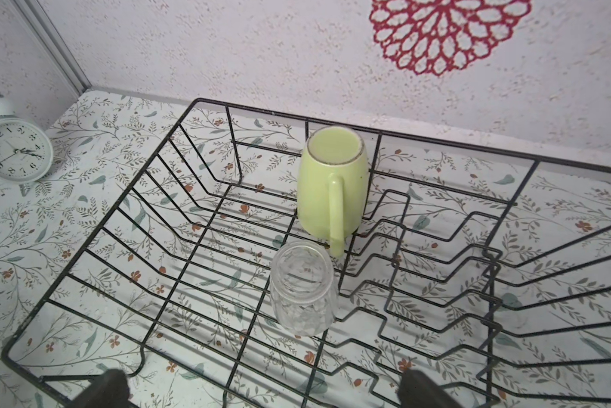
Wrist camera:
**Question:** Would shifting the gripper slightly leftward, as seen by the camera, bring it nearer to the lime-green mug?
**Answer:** No.

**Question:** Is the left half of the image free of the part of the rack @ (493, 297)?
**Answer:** Yes.

